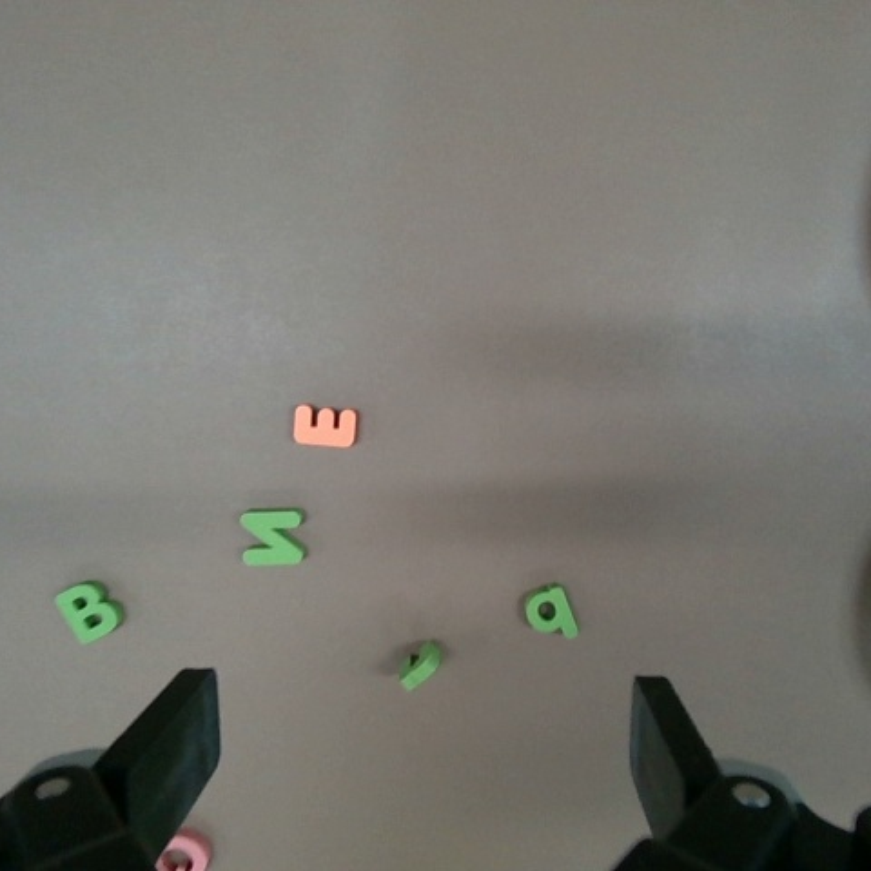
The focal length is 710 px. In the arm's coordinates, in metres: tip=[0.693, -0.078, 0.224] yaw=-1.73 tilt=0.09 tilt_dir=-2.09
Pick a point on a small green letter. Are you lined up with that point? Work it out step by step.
Small green letter: pixel (88, 606)
Spot straight below the gripper: (417, 507)
Offset right in the image ≈ -0.178 m
Offset up in the image ≈ -0.048 m
Image right, in the arm's axes = (cos(yaw), sin(yaw)) = (cos(-1.73), sin(-1.73)) = (-0.159, -0.987)
Image up, in the arm's axes = (-sin(yaw), cos(yaw)) = (0.987, -0.159)
Move = offset right * image right + offset up * image up = -0.178 * (-0.159, -0.987) + (-0.048) * (0.987, -0.159) = (-0.019, 0.183) m
Goal = tip + move = (0.693, -0.078) + (-0.019, 0.183) = (0.674, 0.105) m
Length of the move = sqrt((-0.019)^2 + 0.183^2) = 0.184 m
Lined up (within 0.02 m)? 0.184 >= 0.02, so no
